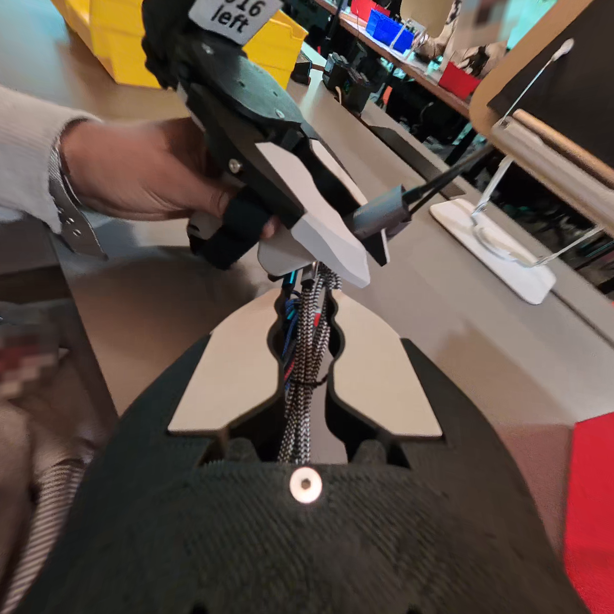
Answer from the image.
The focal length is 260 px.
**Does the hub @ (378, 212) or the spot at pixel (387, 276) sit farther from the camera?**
the spot at pixel (387, 276)

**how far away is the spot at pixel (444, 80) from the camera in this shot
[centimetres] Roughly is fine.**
roughly 151 centimetres

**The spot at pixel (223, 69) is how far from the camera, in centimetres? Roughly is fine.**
roughly 13 centimetres

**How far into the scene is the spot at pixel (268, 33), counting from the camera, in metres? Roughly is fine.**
roughly 0.37 metres

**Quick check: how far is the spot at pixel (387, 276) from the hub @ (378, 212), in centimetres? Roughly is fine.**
roughly 18 centimetres

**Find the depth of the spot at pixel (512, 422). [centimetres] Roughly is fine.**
roughly 24 centimetres

